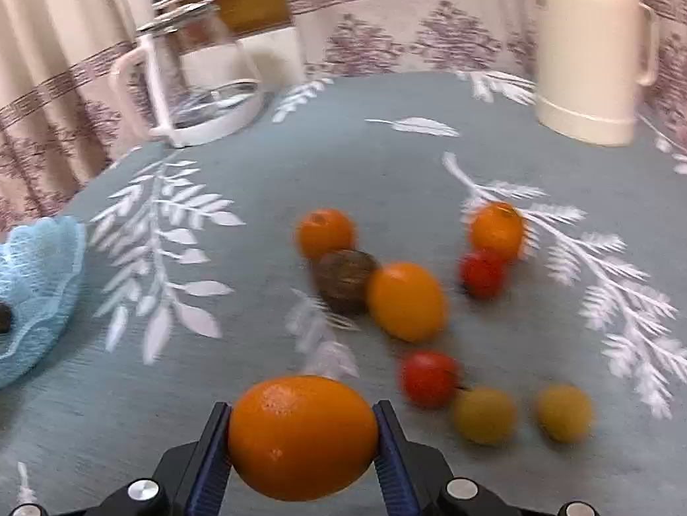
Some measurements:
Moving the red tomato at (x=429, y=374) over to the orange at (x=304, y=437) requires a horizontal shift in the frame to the left.
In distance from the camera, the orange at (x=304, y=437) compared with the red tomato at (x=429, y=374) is closer.
